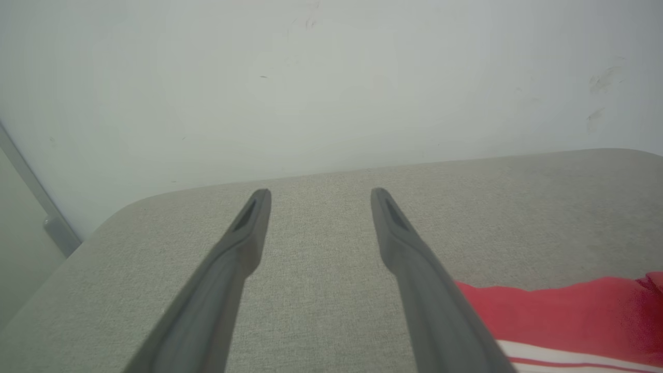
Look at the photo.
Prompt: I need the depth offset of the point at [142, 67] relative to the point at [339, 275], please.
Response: Around 0.234 m

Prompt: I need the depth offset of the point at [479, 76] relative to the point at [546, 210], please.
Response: Around 0.239 m

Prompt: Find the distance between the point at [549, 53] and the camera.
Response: Around 0.552 m

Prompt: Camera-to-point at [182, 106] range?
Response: Around 0.546 m

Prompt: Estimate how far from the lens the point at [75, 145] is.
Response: Around 0.569 m

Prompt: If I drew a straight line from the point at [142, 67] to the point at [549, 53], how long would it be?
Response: Around 0.886 m

